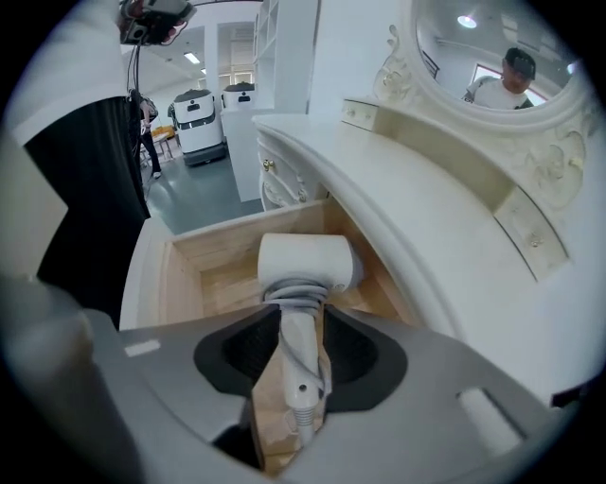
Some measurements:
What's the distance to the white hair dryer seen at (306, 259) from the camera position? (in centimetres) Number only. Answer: 15.7
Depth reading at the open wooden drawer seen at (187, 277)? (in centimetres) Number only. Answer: 14.6
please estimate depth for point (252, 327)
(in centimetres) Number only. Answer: 6.5
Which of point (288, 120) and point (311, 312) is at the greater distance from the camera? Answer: point (288, 120)
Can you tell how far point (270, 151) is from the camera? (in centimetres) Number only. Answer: 33.3
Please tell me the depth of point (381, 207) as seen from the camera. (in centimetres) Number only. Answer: 11.9
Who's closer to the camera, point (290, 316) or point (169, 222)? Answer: point (290, 316)
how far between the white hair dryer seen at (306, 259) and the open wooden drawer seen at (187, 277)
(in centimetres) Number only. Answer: 15.0
